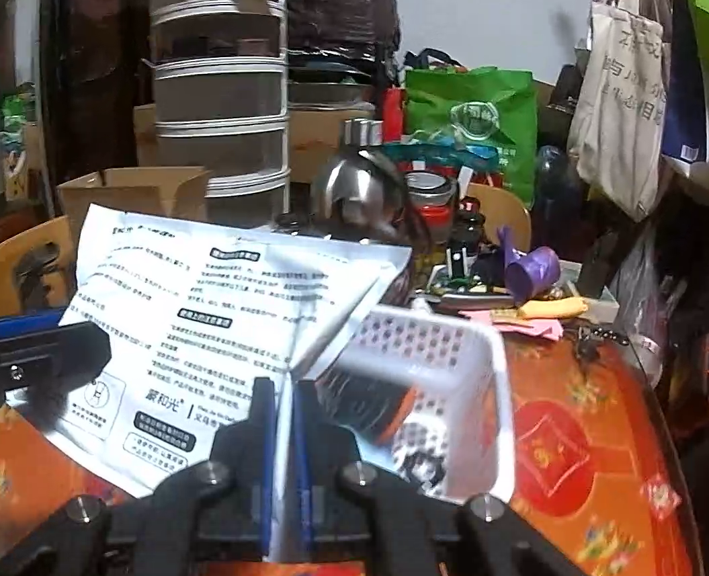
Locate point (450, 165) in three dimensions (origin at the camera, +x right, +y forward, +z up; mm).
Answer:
(268, 1064, 326)

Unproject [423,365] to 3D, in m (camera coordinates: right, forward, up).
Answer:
(0.070, 0.405, -0.076)

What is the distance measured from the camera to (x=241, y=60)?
56.1cm

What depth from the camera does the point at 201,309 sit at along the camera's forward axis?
146mm

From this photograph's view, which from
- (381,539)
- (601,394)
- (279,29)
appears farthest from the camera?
(279,29)

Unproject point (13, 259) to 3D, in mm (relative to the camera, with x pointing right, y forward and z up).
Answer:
(-597, 546, 51)

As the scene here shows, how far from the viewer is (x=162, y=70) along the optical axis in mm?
560

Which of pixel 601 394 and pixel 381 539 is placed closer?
pixel 381 539

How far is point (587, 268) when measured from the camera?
64.5 centimetres

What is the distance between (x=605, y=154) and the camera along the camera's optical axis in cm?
69.2

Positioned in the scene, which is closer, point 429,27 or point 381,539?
point 381,539

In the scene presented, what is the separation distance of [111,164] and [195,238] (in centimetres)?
120.3

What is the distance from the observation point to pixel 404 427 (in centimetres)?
40.8

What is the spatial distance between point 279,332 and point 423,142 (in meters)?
1.037

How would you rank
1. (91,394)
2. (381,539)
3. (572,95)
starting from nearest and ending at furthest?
(381,539) → (91,394) → (572,95)

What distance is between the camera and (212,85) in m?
0.568

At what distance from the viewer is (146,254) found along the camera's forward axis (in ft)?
0.533

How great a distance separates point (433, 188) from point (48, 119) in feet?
3.102

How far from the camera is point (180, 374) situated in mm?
134

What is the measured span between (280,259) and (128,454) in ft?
0.306

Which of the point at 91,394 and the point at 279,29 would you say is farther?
the point at 279,29

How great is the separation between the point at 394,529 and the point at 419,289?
586 millimetres

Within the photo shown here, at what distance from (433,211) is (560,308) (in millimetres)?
255
